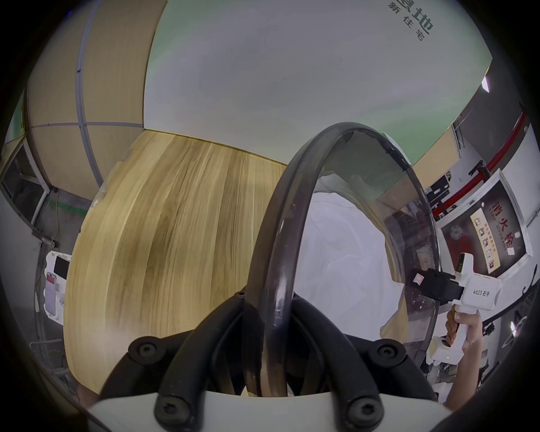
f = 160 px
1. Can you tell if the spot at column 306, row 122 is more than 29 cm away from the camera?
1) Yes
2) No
1)
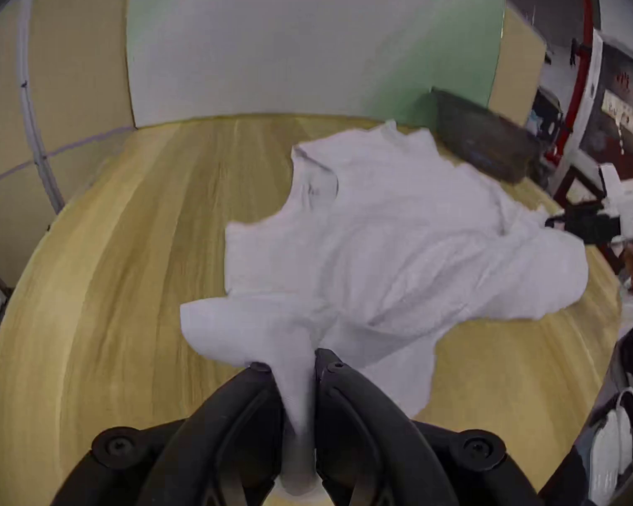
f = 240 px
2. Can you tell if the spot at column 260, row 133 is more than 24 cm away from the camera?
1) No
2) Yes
2)
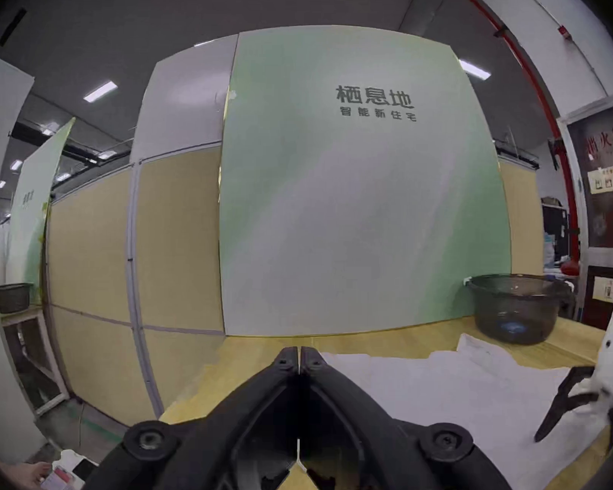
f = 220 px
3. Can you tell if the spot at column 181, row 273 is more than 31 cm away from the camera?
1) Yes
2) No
1)
